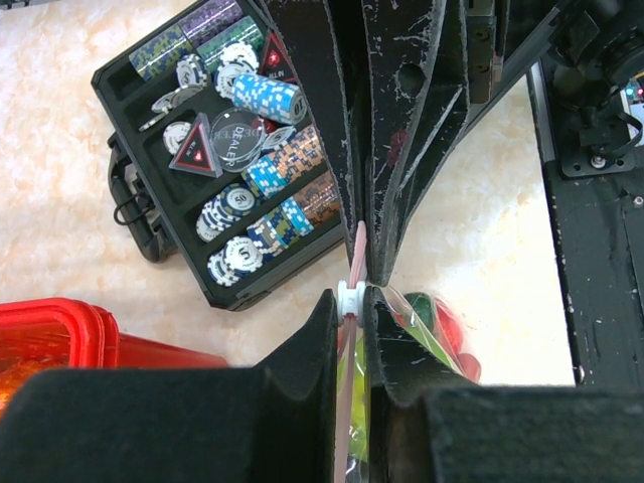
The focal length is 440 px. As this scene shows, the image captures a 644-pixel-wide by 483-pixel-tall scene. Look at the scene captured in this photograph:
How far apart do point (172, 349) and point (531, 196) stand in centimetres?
36.1

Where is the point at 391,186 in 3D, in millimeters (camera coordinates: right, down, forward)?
(23, -18, 139)

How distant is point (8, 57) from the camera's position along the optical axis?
0.640 m

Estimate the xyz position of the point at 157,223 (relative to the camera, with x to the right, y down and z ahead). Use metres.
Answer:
(-0.168, -0.018, 0.460)

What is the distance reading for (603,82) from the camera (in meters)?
0.379

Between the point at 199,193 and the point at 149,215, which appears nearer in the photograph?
the point at 199,193

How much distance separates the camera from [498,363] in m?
0.398

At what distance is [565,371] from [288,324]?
0.270 m

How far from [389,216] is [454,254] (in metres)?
0.307

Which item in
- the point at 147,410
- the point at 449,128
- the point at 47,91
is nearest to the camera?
the point at 147,410

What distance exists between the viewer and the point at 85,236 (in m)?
0.537

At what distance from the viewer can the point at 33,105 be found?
1.993 ft

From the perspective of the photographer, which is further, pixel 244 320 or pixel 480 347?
pixel 244 320

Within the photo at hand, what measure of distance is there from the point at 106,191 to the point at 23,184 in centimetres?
12.3

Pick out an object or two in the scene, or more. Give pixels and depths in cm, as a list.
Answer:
- pink zipper (358, 252): 14.9 cm

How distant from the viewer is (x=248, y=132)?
0.443 meters

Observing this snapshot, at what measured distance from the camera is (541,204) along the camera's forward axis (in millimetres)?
422

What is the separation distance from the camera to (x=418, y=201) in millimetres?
174
